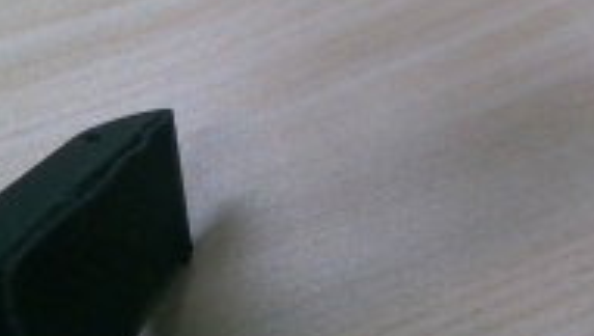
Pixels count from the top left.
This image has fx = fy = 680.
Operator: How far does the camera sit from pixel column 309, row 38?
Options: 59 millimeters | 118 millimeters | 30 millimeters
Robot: 118 millimeters
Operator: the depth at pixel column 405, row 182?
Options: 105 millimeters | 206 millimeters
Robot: 105 millimeters
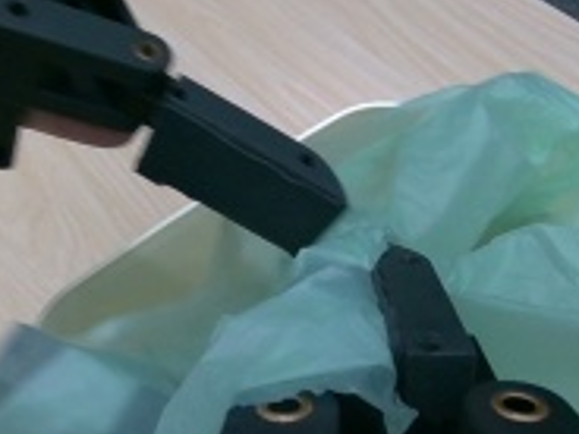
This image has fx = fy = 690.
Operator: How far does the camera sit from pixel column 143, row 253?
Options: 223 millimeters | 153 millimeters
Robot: 223 millimeters
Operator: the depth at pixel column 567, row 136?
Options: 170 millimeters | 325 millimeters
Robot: 170 millimeters
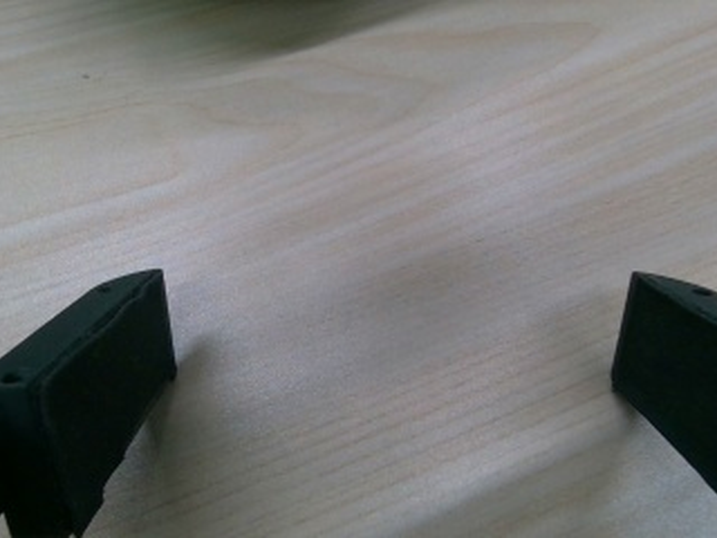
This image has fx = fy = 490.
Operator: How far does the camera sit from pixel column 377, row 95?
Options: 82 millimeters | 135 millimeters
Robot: 135 millimeters
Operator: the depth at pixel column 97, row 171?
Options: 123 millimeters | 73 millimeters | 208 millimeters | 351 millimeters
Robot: 123 millimeters
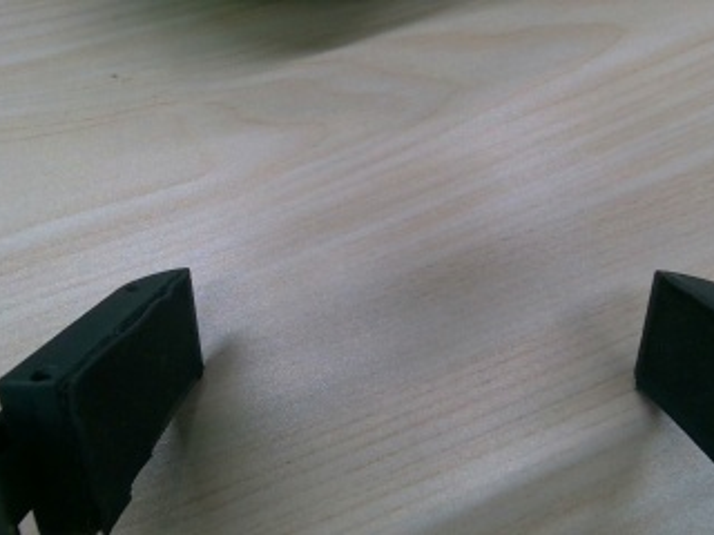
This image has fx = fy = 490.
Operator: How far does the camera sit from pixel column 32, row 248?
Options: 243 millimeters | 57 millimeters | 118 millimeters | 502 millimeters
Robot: 118 millimeters
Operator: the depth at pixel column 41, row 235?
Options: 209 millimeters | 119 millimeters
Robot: 119 millimeters
